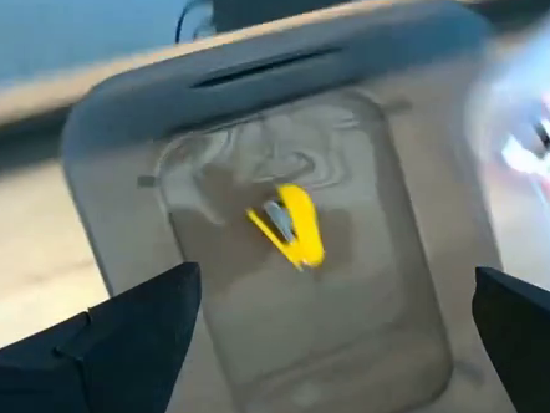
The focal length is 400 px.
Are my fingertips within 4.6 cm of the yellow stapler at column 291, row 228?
No
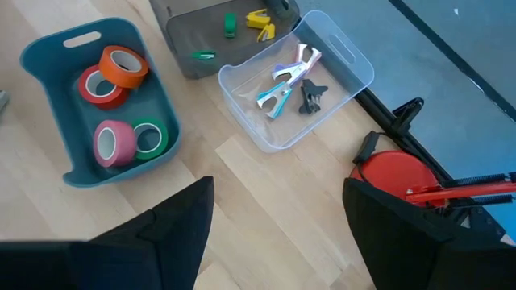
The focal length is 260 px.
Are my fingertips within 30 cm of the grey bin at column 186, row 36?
No
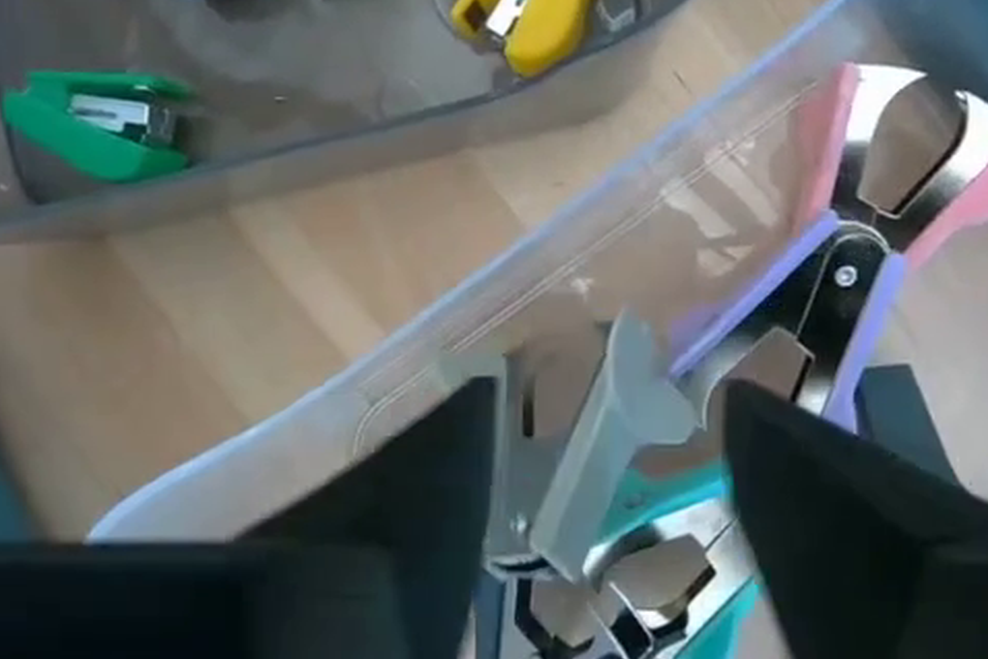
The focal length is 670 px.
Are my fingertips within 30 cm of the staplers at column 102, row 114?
Yes
